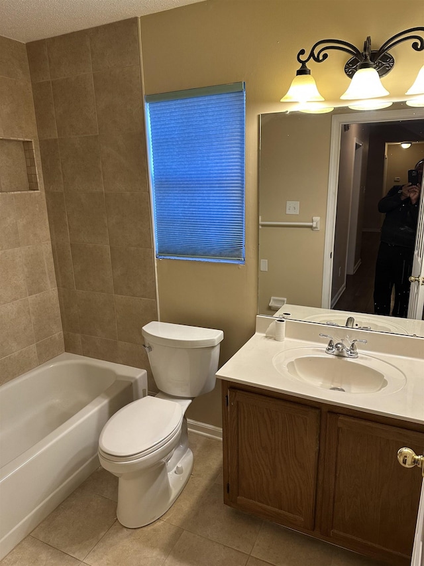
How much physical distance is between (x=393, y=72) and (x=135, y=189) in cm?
142

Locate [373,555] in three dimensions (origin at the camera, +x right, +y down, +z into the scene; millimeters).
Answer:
(649, 1093, 1562)

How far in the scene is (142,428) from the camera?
72.6 inches

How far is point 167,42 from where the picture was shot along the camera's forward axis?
2.01 m

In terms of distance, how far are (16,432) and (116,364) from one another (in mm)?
697

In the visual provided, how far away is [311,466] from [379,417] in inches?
15.0

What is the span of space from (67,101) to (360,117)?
169cm

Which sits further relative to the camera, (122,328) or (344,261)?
(122,328)

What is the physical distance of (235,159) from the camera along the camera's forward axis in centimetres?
200

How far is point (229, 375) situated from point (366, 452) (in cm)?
60

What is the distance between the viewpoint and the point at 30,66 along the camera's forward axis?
2.39 m

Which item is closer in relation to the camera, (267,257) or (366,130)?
(366,130)

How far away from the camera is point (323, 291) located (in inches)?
77.1

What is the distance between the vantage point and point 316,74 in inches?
68.8

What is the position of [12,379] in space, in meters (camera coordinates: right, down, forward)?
(-1.27, 0.61, 2.48)

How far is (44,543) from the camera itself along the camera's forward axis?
5.91 ft

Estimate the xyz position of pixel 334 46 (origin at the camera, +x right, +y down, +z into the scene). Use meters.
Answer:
(0.52, -1.01, 1.66)

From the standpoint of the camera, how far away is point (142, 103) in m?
2.15

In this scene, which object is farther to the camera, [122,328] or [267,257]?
[122,328]

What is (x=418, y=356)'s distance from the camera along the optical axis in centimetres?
179

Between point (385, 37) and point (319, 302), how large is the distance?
3.88 ft

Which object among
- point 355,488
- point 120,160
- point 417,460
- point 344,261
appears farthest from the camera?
point 120,160

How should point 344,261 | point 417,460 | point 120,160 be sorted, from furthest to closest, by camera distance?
point 120,160
point 344,261
point 417,460
